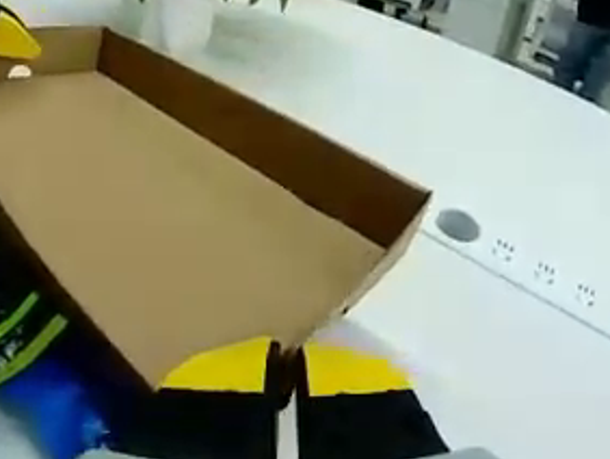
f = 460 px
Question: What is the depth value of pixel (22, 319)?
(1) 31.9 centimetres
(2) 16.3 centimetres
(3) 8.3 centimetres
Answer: (2) 16.3 centimetres

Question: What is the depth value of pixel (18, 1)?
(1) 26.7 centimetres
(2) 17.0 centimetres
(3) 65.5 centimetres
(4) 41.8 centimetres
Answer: (3) 65.5 centimetres

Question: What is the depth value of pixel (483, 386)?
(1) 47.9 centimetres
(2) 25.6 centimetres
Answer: (2) 25.6 centimetres

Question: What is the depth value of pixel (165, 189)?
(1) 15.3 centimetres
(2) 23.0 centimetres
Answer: (2) 23.0 centimetres

